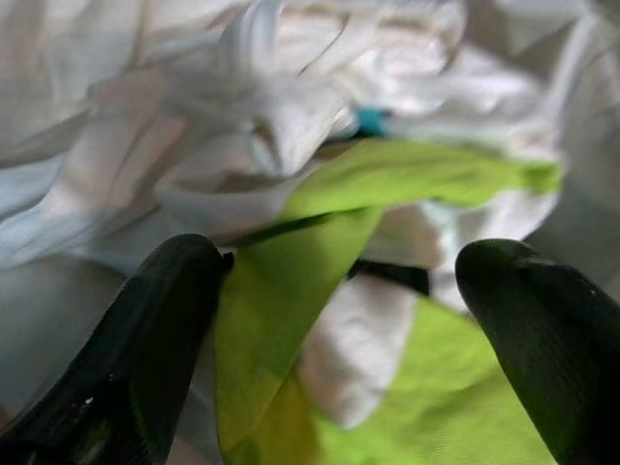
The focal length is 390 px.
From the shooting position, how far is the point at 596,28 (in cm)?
23.0

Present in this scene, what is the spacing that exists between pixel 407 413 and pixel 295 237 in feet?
0.20

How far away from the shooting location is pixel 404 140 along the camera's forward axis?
12.1 centimetres

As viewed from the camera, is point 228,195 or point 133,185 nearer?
point 228,195

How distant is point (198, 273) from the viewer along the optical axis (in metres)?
0.08

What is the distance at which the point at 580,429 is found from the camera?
6.5 centimetres

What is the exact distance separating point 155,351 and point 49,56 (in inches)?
9.07

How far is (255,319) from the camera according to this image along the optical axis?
0.297 feet

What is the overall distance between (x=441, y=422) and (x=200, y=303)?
7.9 cm

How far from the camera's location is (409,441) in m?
0.11

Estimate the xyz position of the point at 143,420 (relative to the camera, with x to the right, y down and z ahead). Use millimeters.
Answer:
(-26, 31, 63)

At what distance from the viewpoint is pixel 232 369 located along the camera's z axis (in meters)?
0.09

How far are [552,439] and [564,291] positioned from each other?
27mm

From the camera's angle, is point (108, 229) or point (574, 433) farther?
point (108, 229)

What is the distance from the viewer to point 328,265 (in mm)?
91

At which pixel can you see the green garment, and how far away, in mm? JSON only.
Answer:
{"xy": [292, 321], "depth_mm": 88}

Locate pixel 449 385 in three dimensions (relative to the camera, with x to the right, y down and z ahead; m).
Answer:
(0.042, 0.046, 0.116)

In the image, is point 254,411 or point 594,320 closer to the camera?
point 594,320
